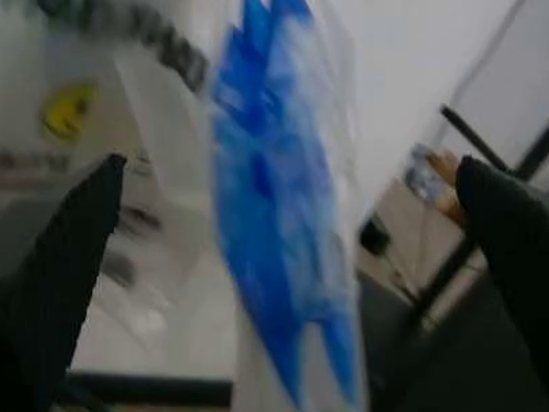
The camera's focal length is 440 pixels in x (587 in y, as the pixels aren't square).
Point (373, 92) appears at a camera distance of 62.6 centimeters.
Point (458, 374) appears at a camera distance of 75.8 centimeters.
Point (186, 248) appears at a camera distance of 48.2 centimeters.
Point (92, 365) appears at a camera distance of 63.3 centimeters.
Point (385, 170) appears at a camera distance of 73.3 centimeters.
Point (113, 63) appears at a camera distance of 40.7 centimeters.
